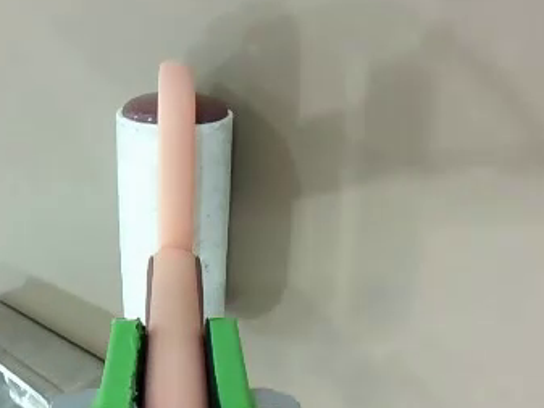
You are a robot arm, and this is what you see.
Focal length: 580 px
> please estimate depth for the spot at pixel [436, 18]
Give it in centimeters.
Roughly 17.6 cm.
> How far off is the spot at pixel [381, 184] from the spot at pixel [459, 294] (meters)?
~0.048 m
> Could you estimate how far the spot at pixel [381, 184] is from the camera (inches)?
8.1 in.
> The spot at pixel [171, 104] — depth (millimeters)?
Maybe 175 mm.
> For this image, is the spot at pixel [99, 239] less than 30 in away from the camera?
Yes.
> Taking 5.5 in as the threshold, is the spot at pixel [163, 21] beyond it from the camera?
Yes.
